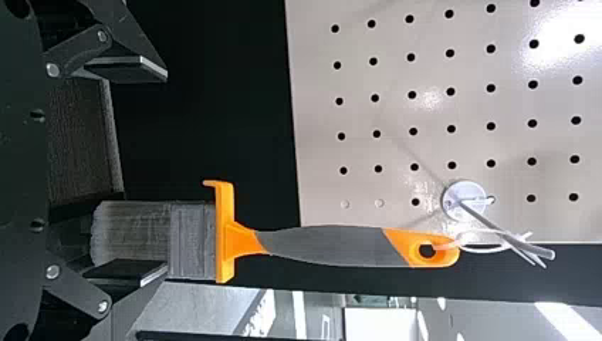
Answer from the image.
farther target (the orange-handled brush near (234, 246), the point at (455, 144)) - The point at (455, 144)
